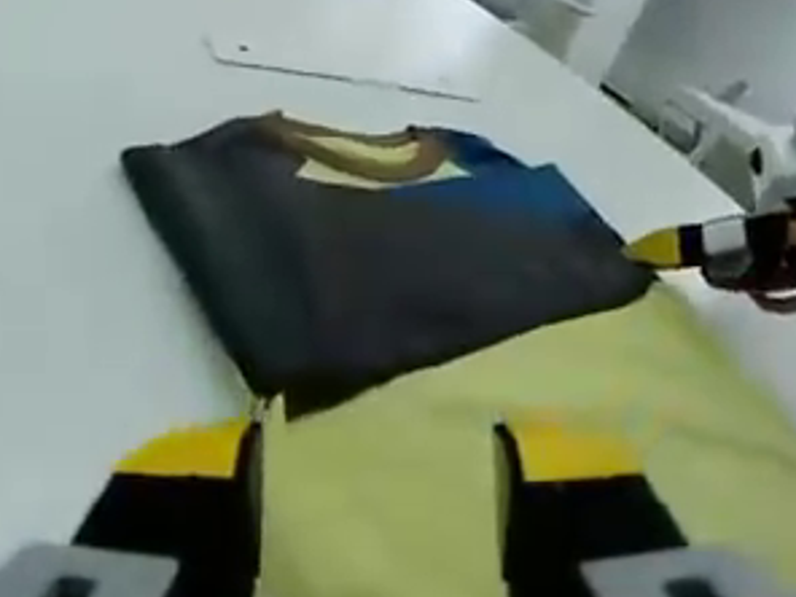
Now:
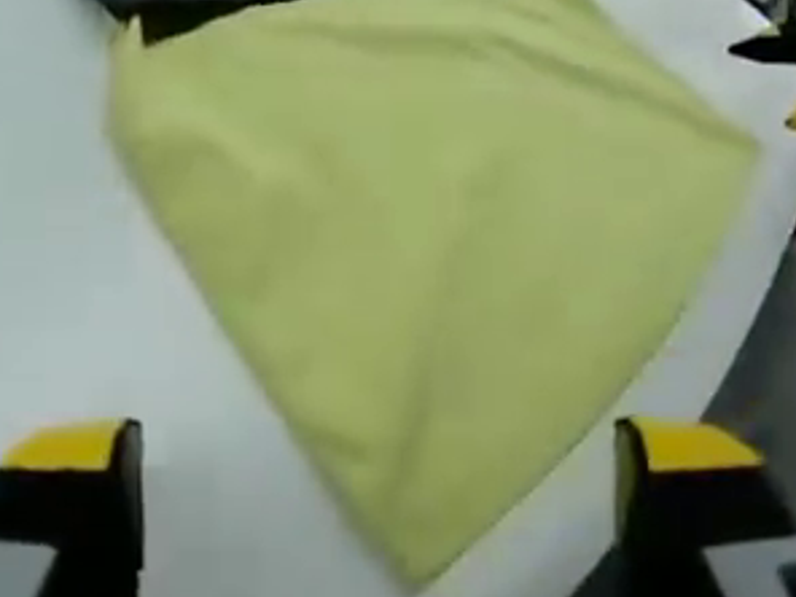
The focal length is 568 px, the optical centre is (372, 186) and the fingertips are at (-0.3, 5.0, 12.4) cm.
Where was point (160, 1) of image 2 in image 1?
[309, 372]
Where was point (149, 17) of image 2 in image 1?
[295, 392]
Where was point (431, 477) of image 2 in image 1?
out of view
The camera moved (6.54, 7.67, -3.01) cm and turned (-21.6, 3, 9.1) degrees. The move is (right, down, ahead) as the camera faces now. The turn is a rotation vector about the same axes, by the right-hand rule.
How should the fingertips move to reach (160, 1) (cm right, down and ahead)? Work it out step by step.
In image 1: (309, 372)
Lens distortion: too large to triangulate
Depth by eye ≈ 23.8 cm
Right of the camera ≈ -9.7 cm
Down from the camera ≈ -8.5 cm
Offset = (right, down, depth) - fingertips = (-9.7, -8.5, 23.8) - (-0.3, 5.0, 12.4) = (-9.4, -13.5, 11.4) cm
If I closed now, would that point be between the fingertips? no
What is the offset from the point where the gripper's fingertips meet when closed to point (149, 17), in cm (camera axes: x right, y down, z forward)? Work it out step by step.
In image 1: (295, 392)
Lens distortion: too large to triangulate
Depth by eye ≈ 24.3 cm
Right of the camera ≈ -10.4 cm
Down from the camera ≈ -7.9 cm
Offset = (right, down, depth) - fingertips = (-10.4, -7.9, 24.3) - (-0.3, 5.0, 12.4) = (-10.1, -12.9, 11.9) cm
If I closed now, would that point be between the fingertips? no
